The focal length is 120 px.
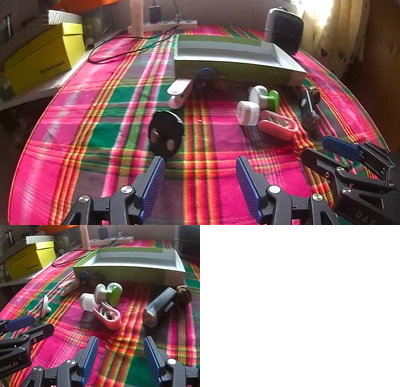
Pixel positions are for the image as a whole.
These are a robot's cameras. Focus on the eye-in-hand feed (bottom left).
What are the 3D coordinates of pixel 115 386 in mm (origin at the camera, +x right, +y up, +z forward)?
(12, -82, 99)

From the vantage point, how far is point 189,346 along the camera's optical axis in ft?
0.338

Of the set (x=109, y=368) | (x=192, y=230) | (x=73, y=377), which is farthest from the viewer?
(x=192, y=230)

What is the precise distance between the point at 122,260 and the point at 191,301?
22.4 cm

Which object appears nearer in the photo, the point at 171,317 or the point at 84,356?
the point at 84,356

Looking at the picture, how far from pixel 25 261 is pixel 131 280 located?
1.675 ft

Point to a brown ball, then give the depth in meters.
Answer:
(184, 293), 0.138 meters

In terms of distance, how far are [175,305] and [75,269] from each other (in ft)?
0.723

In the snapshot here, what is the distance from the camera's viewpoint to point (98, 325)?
6.48 inches

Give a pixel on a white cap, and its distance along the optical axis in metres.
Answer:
(88, 301), 0.175 metres

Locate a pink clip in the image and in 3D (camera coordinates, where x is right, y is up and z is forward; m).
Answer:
(109, 316), at (0.013, -0.014, 0.158)

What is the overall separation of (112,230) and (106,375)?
74.0 cm

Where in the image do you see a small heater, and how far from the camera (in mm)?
(192,240), 225 mm

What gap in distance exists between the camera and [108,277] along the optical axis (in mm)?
241

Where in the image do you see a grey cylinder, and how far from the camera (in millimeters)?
(159,307), 132 millimeters

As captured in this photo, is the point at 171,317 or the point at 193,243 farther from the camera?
the point at 193,243

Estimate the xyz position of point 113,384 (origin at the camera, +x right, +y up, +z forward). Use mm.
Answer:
(10, -80, 101)

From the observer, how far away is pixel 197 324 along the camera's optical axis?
12.0 centimetres

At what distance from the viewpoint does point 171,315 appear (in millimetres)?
146

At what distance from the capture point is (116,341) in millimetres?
139

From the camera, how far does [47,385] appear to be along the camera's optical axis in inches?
2.50

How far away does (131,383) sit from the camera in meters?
0.097
